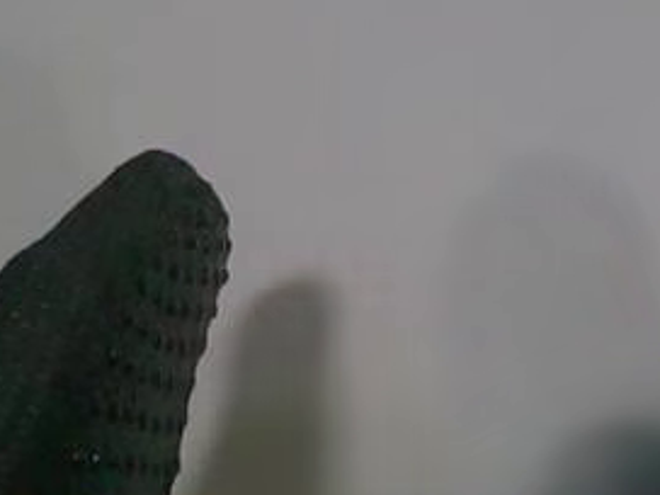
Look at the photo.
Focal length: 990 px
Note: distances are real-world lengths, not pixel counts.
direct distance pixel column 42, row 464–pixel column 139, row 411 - 13 mm
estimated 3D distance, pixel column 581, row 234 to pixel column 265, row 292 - 45 mm
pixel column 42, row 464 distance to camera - 66 mm
